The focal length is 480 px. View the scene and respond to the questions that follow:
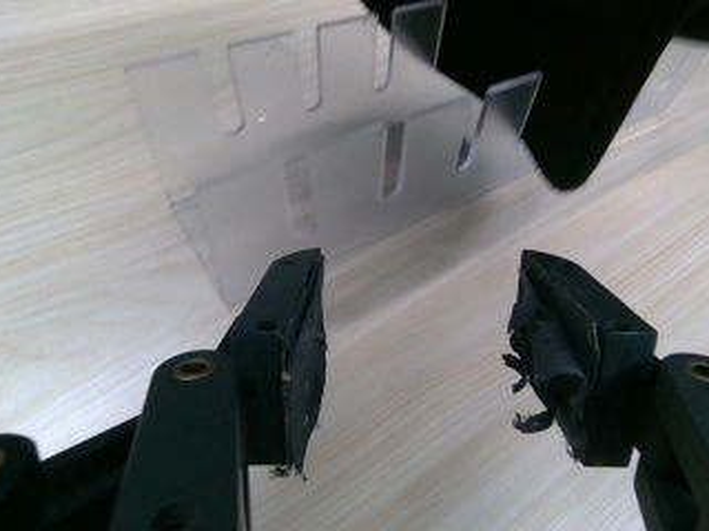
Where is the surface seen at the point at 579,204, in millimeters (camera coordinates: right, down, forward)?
(118, -32, 246)

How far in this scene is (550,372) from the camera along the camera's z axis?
0.079 m

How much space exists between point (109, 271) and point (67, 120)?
0.341ft

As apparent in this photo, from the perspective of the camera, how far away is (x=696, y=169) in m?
0.270

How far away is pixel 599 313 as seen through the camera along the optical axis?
76 millimetres

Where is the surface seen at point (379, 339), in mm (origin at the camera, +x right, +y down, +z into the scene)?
(10, 30, 193)

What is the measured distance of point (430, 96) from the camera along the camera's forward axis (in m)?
0.268

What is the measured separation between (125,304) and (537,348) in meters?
0.165

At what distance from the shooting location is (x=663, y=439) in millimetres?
67

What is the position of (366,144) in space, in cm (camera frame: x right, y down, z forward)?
(0.4, -4.2, 16.6)

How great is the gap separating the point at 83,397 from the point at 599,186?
25.9 centimetres

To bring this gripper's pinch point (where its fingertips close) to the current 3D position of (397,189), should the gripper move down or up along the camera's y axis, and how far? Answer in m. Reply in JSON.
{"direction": "up", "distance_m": 0.039}

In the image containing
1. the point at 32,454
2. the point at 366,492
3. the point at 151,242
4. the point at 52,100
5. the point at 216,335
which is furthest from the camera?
the point at 52,100

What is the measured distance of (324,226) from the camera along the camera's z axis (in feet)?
0.618

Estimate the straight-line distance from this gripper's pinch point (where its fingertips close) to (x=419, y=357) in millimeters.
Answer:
82

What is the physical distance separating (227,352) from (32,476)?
28 mm

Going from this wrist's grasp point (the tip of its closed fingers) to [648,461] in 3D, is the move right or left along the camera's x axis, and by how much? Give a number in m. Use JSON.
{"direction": "right", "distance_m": 0.029}

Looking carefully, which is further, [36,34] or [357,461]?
[36,34]

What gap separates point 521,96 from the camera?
19.5 centimetres

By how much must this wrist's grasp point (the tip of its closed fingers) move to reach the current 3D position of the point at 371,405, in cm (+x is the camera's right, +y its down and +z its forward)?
(-1.0, 4.4, 6.4)

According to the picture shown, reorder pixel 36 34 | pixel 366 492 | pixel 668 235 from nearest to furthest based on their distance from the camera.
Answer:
pixel 366 492 → pixel 668 235 → pixel 36 34

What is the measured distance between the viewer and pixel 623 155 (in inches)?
10.72

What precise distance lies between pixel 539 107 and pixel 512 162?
0.040 meters

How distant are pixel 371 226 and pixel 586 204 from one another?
12.2 centimetres

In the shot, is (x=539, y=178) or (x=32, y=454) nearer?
(x=32, y=454)

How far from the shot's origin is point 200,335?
0.188 meters

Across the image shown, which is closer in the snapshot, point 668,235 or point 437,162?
point 437,162
